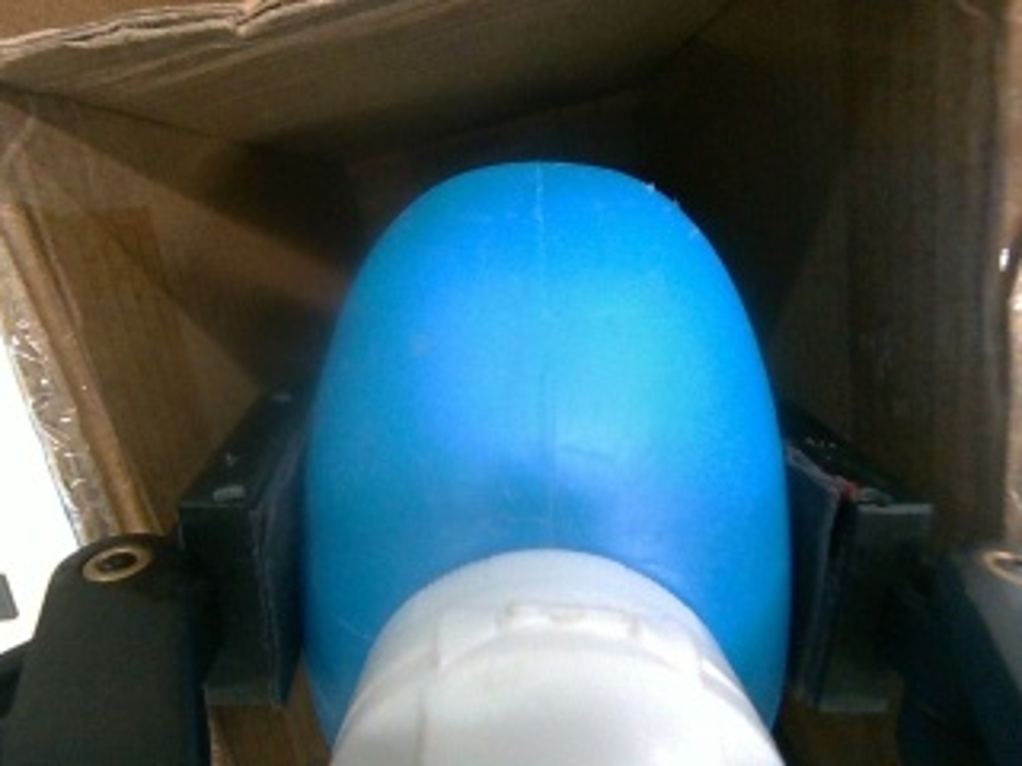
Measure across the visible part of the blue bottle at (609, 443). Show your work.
Physical size ≈ 5.3 cm
Endpoints: (311, 456), (777, 436)
Size in the image = √((777 - 311)² + (456 - 436)²) = 466 px
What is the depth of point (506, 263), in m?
0.077
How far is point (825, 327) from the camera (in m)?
0.101
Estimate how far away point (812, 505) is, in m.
0.077
